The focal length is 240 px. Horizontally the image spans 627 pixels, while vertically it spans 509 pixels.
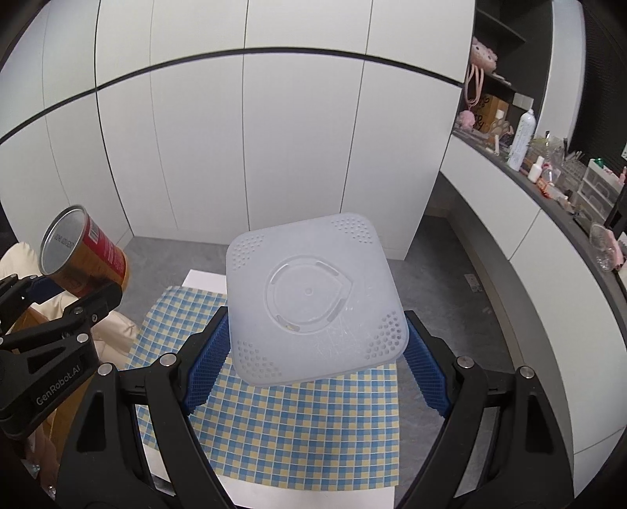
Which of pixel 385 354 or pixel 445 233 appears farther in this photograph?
pixel 445 233

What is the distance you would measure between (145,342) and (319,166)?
930 millimetres

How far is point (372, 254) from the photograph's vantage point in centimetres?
11.1

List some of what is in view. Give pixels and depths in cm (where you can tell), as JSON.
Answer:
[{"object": "tabletop", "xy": [274, 485]}, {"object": "translucent white square container", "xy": [313, 301], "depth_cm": 10.3}]

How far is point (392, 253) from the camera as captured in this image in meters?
1.364

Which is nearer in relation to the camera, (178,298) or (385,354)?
(385,354)

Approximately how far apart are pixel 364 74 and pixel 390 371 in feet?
3.217

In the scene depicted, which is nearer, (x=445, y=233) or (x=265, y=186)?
(x=265, y=186)

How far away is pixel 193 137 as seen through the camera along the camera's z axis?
3.037ft

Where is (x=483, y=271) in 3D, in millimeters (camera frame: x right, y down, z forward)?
(1106, 160, 1301)

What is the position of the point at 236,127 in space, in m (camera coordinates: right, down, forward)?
(-0.337, -0.514, 0.905)

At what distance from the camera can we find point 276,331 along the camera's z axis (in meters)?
0.097

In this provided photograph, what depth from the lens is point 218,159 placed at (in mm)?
1005

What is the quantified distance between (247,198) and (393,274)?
0.884m

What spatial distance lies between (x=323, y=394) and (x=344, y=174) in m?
0.896

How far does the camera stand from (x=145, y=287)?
1057 mm

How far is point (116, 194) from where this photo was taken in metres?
1.102

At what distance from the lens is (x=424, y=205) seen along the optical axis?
3.724ft
